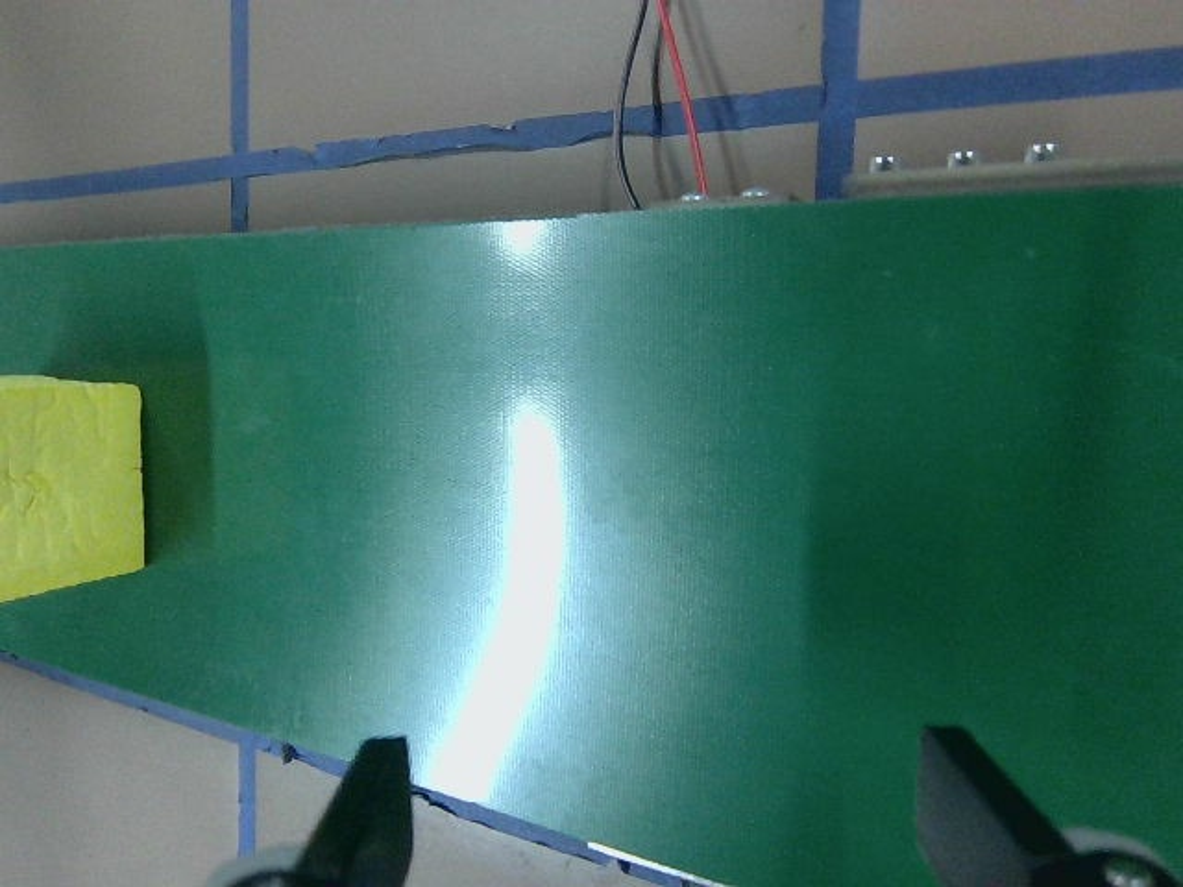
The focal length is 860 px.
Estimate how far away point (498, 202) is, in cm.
29.0
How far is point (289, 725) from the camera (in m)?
0.252
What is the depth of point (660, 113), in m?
0.261
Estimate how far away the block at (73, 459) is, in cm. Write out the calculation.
True size ≈ 6.2 cm
Endpoints: (73, 381), (73, 584)
Size in the image = 584 − 381 = 203 px
Depth = focal length × true size / size in the image = 860 × 6.2 / 203 = 26.3 cm
